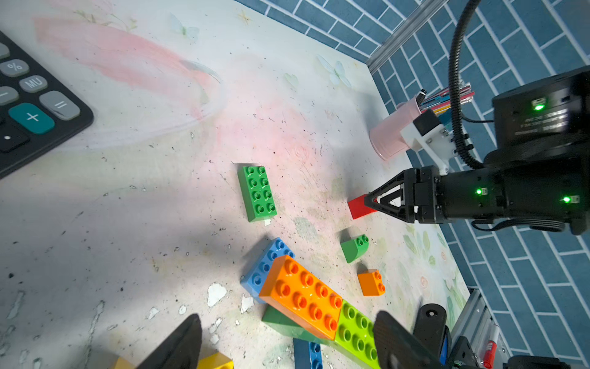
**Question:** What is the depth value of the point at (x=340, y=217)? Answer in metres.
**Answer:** 0.354 metres

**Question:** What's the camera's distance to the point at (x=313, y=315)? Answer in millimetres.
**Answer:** 149 millimetres

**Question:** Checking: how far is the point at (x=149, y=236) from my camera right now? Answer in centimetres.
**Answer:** 19.5 centimetres

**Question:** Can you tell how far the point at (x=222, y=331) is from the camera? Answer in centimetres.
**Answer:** 20.3 centimetres

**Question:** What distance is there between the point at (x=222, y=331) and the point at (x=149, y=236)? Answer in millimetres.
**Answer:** 111 millimetres

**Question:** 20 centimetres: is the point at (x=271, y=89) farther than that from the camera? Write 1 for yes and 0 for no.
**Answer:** 1

